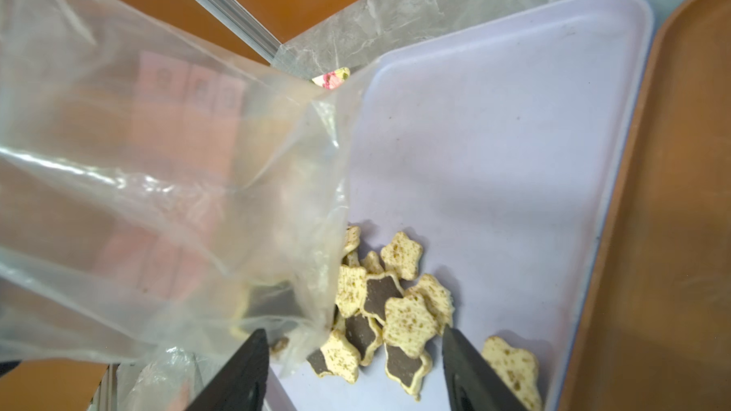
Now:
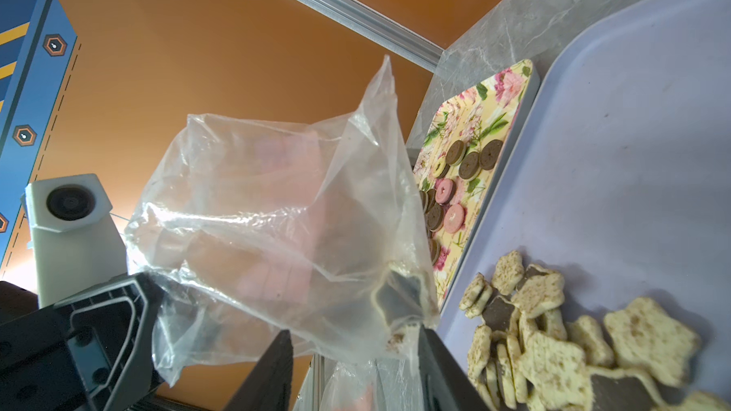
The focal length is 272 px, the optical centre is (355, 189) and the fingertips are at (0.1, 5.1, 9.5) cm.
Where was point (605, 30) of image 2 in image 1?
[393, 59]
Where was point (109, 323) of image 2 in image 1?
out of view
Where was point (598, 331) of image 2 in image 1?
[376, 258]
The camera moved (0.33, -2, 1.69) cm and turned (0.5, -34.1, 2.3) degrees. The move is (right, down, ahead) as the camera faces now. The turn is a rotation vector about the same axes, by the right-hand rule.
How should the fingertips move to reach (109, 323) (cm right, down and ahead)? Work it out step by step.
Match in image 1: out of view, so can't triangulate
Depth ~ 15.1 cm
Right of the camera ~ -13.7 cm
Down from the camera ~ 7.0 cm
From the fingertips = (right, down, depth) - fingertips = (-13.7, 7.0, 15.1) - (0.1, 5.1, 9.5) = (-13.8, 1.9, 5.6) cm
Between the fingers? no
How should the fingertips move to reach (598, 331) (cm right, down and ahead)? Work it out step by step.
Match in image 1: (376, 258)
Lens distortion: small
Corrected for the turn = (376, 258) rotated by (-0.5, 34.1, -2.3) degrees = (576, 275)
Disparity in y = 275 - 331 = -56 px
Pixels from centre = 275 - 189 = 86 px
Depth = (focal length * move down - pixels from centre * move ahead) / disparity = (272 * (-2) - 86 * 1.69) / (-56) = (-544 - 145.34) / (-56) = -689.34 / (-56) = 12.3 cm
Right of the camera ~ 11.0 cm
Down from the camera ~ 6.0 cm
From the fingertips = (right, down, depth) - fingertips = (11.0, 6.0, 12.3) - (0.1, 5.1, 9.5) = (10.9, 0.9, 2.8) cm
Between the fingers? no
